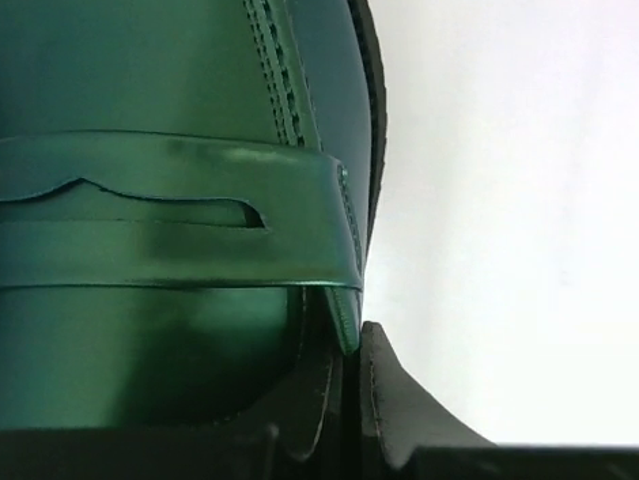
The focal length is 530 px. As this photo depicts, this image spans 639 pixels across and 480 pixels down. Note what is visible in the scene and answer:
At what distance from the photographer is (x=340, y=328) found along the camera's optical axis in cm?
11.8

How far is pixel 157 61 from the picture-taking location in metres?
0.112

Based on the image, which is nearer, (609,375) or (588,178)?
(588,178)

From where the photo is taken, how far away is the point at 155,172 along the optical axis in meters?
0.106

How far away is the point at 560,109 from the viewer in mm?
309

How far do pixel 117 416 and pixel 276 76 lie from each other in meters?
0.075

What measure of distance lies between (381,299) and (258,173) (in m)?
0.180

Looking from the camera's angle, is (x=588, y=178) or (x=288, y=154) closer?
(x=288, y=154)

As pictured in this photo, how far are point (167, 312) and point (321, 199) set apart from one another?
39mm

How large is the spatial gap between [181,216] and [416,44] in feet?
0.663

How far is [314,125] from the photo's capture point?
0.117m

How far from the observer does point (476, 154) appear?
291mm

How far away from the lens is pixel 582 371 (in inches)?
13.49

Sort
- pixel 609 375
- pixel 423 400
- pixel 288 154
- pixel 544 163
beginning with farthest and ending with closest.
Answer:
pixel 609 375 → pixel 544 163 → pixel 288 154 → pixel 423 400

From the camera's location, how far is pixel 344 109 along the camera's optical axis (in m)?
0.125

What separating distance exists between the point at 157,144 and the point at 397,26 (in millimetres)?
193

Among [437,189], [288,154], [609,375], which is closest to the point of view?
[288,154]

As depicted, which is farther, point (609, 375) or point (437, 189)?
point (609, 375)

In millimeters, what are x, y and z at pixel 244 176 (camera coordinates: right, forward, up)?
(-15, 110, 13)

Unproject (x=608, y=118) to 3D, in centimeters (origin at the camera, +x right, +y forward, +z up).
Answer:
(18.0, 32.4, 7.5)

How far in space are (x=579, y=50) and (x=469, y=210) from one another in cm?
11.9

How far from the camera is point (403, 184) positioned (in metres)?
0.276

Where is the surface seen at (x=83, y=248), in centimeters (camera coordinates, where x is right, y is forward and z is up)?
(-4.4, 10.2, -0.2)
